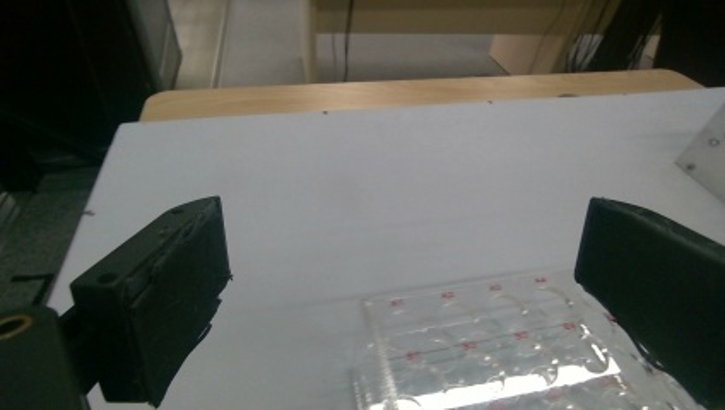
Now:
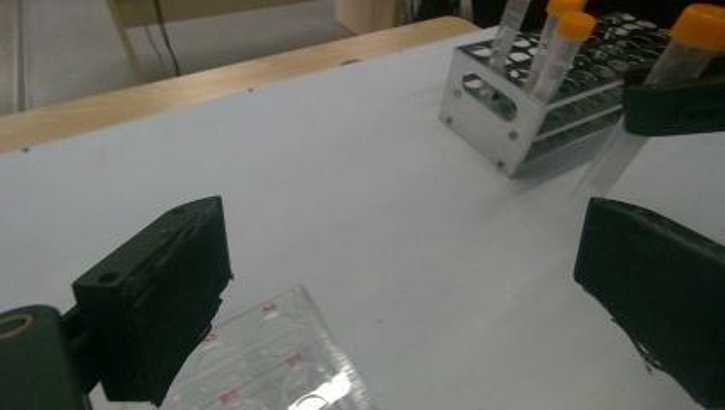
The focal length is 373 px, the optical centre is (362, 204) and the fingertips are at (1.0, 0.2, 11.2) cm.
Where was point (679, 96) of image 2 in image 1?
out of view
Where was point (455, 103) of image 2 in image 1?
[707, 151]
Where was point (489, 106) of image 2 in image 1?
out of view
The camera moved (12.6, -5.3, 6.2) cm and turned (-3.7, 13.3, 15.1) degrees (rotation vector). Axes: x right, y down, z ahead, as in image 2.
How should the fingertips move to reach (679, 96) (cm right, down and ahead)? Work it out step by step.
In image 1: out of view, so can't triangulate
Depth by eye: about 15.5 cm
Right of the camera: about 13.4 cm
Down from the camera: about -4.6 cm
Offset = (right, down, depth) - fingertips = (13.4, -4.6, 15.5) - (1.0, 0.2, 11.2) = (12.4, -4.8, 4.3) cm
Would the fingertips close on that exact spot? no
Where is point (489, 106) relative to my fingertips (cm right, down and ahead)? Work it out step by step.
In image 1: out of view, so can't triangulate
Depth by eye: about 31.4 cm
Right of the camera = (x - centre x) * depth / focal length = (489 - 362) * 31.4 / 373 = 10.7 cm
Down from the camera = (y - centre y) * depth / focal length = (106 - 204) * 31.4 / 373 = -8.2 cm
Offset = (right, down, depth) - fingertips = (10.7, -8.2, 31.4) - (1.0, 0.2, 11.2) = (9.7, -8.4, 20.2) cm
Would the fingertips close on that exact spot? no
